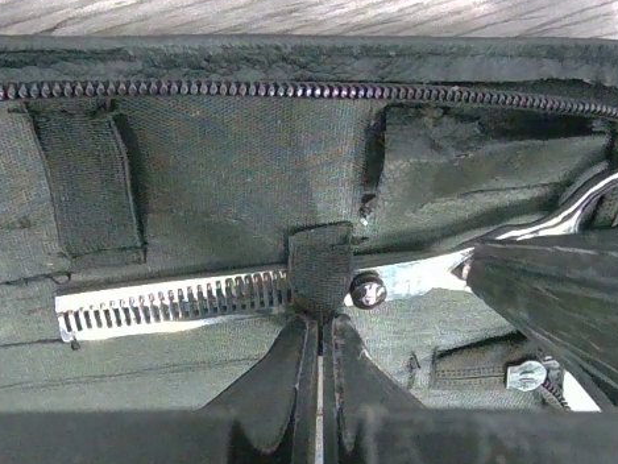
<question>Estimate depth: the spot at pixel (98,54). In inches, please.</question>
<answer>It's roughly 4.3 in from the lens.</answer>
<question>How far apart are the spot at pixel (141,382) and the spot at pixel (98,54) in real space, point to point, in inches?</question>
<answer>approx 3.3 in</answer>
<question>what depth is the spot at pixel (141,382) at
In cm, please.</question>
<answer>The camera is 14.9 cm from the spot at pixel (141,382).</answer>
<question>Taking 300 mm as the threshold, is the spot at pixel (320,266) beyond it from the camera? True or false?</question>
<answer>False</answer>
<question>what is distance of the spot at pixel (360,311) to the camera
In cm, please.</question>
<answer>Roughly 15.2 cm from the viewpoint.</answer>
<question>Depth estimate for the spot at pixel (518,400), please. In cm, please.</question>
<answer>About 17.6 cm from the camera.</answer>
